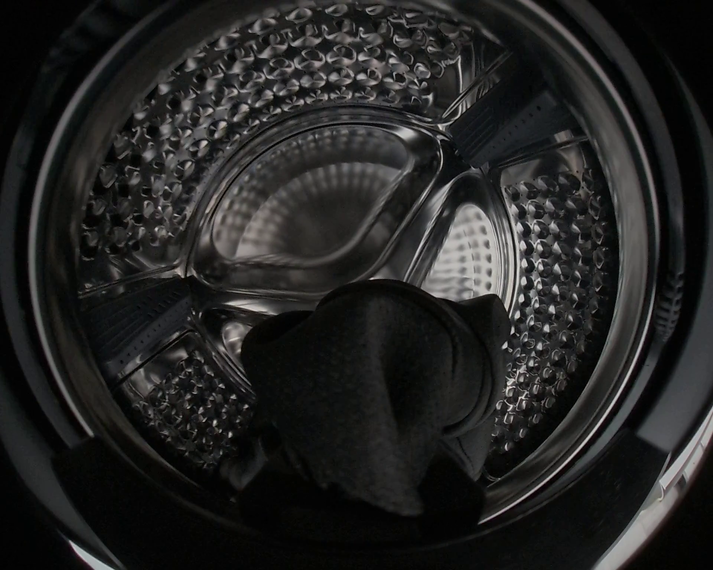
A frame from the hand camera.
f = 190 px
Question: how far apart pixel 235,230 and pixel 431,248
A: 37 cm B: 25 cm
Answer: B: 25 cm

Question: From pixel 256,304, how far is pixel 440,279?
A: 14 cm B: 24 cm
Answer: B: 24 cm

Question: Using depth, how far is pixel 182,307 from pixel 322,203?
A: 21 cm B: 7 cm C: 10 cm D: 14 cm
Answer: A: 21 cm

